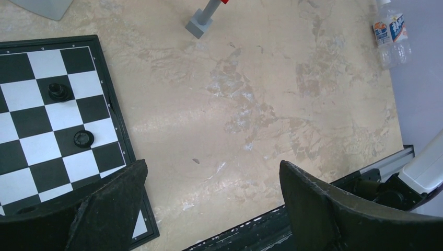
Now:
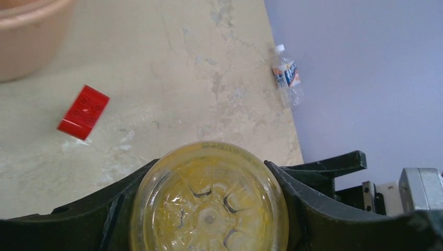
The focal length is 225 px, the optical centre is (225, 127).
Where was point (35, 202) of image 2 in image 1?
[161, 87]
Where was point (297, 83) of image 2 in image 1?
[404, 38]
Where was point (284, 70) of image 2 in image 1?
[390, 23]
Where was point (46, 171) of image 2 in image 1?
[171, 63]
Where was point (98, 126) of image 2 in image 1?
[214, 36]
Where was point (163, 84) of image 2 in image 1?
[269, 14]
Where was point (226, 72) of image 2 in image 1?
[326, 18]
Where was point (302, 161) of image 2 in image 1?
[399, 134]
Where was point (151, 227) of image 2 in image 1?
moved
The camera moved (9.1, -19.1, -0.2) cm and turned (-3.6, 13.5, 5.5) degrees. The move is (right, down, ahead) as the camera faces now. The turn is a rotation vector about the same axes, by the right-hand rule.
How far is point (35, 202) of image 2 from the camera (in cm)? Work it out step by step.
Match in image 1: (161, 87)
Lens distortion: small
Corrected for the turn = (161, 87) rotated by (3.6, -13.5, -5.5) degrees = (92, 77)
Parallax in y = 77 - 202 = -125 px
Pixels from centre = 77 - 127 = -50 px
Depth = (focal length * move down - pixels from centre * move ahead) / parallax = (225 * (-19.1) - (-50) * (-0.2)) / (-125) = (-4297.5 - 10) / (-125) = -4307.5 / (-125) = 34.5 cm
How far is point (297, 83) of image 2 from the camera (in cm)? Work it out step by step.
Match in image 1: (404, 38)
Lens distortion: small
Corrected for the turn = (404, 38) rotated by (3.6, -13.5, -5.5) degrees = (325, 22)
Parallax in y = 22 - 83 = -61 px
Pixels from centre = 22 - 127 = -105 px
Depth = (focal length * move down - pixels from centre * move ahead) / parallax = (225 * (-19.1) - (-105) * (-0.2)) / (-61) = (-4297.5 - 21) / (-61) = -4318.5 / (-61) = 70.8 cm
